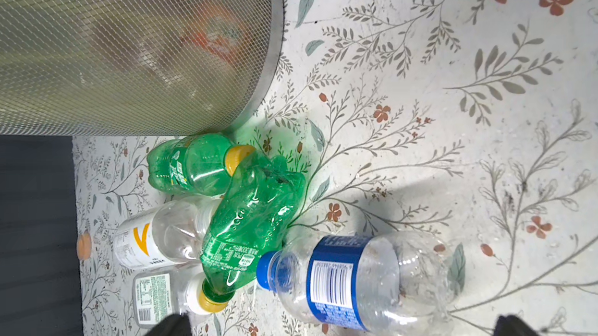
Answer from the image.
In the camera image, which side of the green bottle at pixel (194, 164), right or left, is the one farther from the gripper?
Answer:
left
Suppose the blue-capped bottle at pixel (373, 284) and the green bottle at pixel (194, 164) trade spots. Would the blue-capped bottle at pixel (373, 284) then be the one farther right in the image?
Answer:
no
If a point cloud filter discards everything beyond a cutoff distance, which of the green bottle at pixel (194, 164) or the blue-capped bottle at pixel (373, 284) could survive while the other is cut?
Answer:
the blue-capped bottle
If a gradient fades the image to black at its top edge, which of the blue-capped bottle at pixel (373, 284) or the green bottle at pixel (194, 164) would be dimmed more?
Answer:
the green bottle
